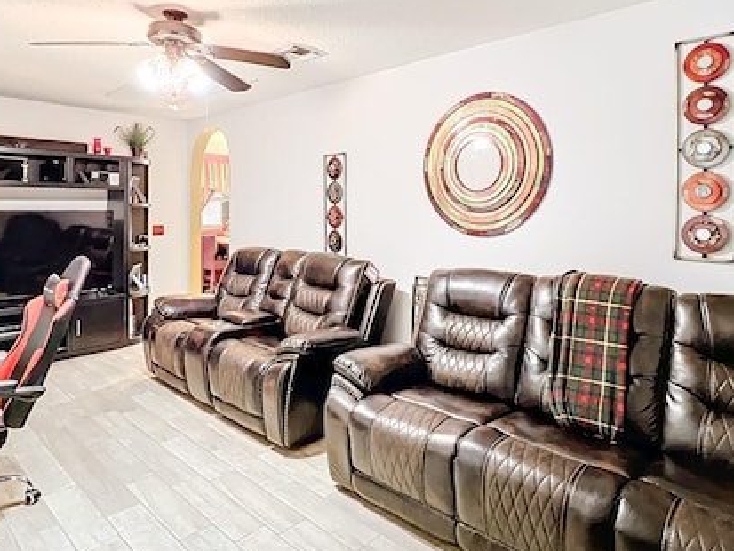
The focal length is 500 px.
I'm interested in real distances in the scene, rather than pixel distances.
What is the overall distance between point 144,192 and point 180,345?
2.44 m

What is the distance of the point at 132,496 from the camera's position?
2672 millimetres

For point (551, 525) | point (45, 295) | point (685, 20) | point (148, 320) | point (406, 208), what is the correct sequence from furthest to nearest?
point (148, 320) > point (406, 208) > point (45, 295) > point (685, 20) > point (551, 525)

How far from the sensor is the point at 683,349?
212 centimetres

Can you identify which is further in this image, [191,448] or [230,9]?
[191,448]

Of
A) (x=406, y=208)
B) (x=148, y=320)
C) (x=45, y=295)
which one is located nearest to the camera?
(x=45, y=295)

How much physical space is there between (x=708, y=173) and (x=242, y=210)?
4.09 metres

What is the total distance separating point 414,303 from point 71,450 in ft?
7.54

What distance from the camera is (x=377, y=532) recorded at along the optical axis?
7.93ft

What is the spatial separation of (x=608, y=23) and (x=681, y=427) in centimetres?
200

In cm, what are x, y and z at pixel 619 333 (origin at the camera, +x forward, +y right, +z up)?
(223, 112, -24)

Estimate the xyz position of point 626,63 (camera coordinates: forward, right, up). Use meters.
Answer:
(2.48, 1.36, 1.12)

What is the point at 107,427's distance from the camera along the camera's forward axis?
11.2ft

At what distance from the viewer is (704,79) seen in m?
2.25

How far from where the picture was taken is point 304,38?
116 inches

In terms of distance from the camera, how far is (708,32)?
2.22 metres

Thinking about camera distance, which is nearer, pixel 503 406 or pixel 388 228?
pixel 503 406

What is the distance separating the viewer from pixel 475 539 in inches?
85.2

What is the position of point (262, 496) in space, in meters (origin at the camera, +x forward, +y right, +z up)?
(2.68, -0.53, -1.10)

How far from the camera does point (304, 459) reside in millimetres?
3073

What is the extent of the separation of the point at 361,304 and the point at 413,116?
1.40 metres

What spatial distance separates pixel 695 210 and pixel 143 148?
198 inches

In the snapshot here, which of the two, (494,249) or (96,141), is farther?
(96,141)
